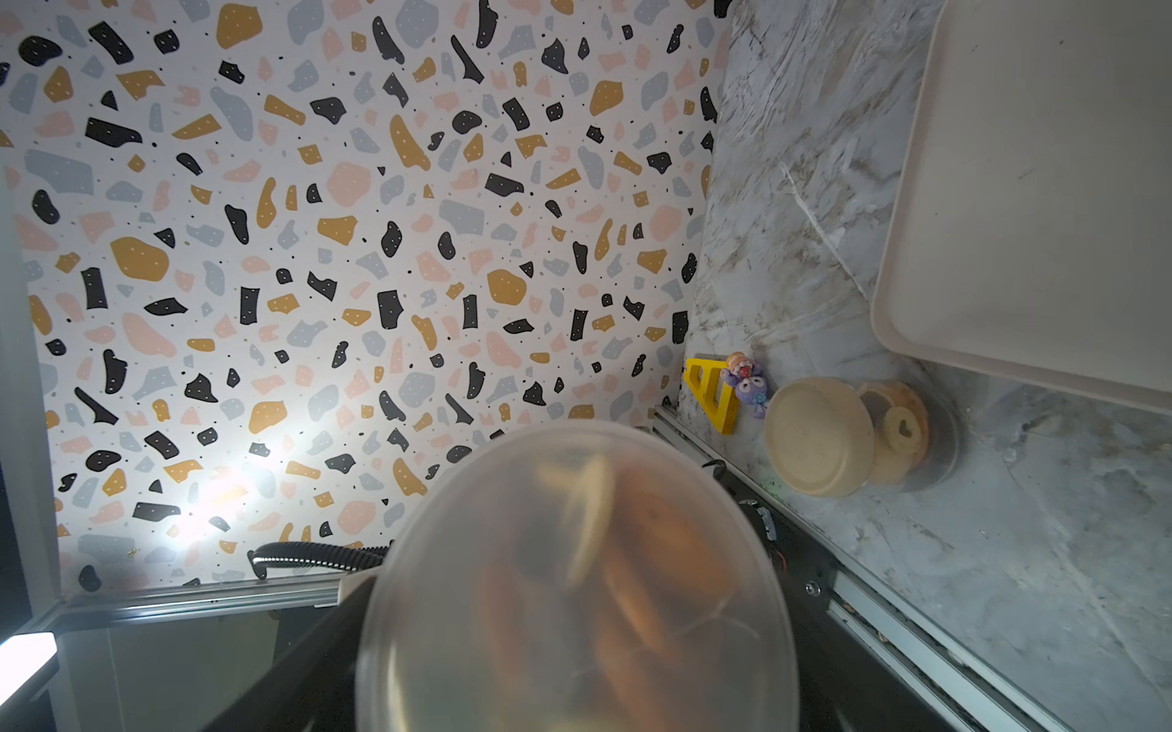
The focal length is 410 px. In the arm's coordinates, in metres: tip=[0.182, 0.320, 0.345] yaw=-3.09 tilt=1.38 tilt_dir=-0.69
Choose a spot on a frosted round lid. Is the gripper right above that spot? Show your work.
Frosted round lid: pixel (527, 644)
Going straight down, the gripper lands: right of the image
Offset right in the image ≈ 0.012 m (measured in the arm's xy plane; from this camera angle, the point appears left of the landing spot)
Offset up in the image ≈ -0.005 m
Image right, in the arm's axes = (cos(yaw), sin(yaw)) = (cos(-3.09), sin(-3.09)) = (-0.999, -0.052)
Image up, in the arm's axes = (-sin(yaw), cos(yaw)) = (0.052, -0.999)
Move = offset right × image right + offset up × image up = 0.012 × (-0.999, -0.052) + (-0.005) × (0.052, -0.999) = (-0.012, 0.004) m
Target = tip + move = (0.182, 0.320) + (-0.012, 0.004) = (0.170, 0.324) m
Distance to move = √((-0.012)² + 0.004²) = 0.013 m
Lined up (within 0.02 m)? 0.013 < 0.02, so yes
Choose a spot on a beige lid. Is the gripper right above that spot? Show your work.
Beige lid: pixel (820, 433)
Going straight down, the gripper lands: right of the image
Offset right in the image ≈ -0.139 m
Offset up in the image ≈ 0.056 m
Image right, in the arm's axes = (cos(yaw), sin(yaw)) = (cos(-3.09), sin(-3.09)) = (-0.999, -0.052)
Image up, in the arm's axes = (-sin(yaw), cos(yaw)) = (0.052, -0.999)
Move = offset right × image right + offset up × image up = -0.139 × (-0.999, -0.052) + 0.056 × (0.052, -0.999) = (0.142, -0.049) m
Target = tip + move = (0.182, 0.320) + (0.142, -0.049) = (0.324, 0.271) m
Distance to move = √(0.142² + (-0.049)²) = 0.150 m
Lined up (within 0.02 m)? 0.150 ≥ 0.02, so no
